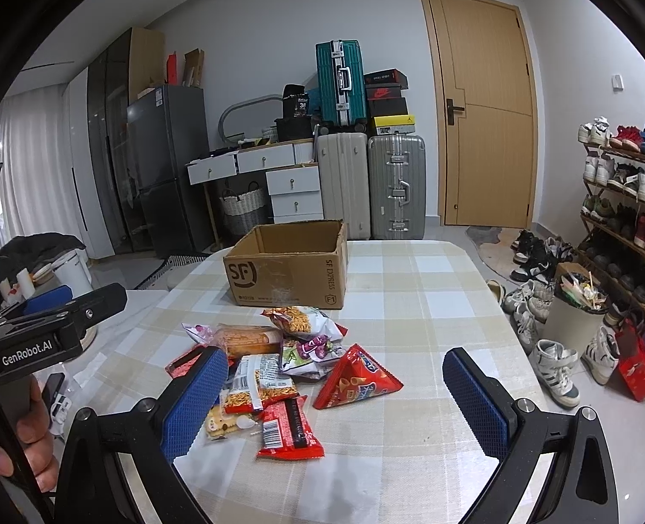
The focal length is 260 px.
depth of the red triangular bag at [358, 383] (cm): 27
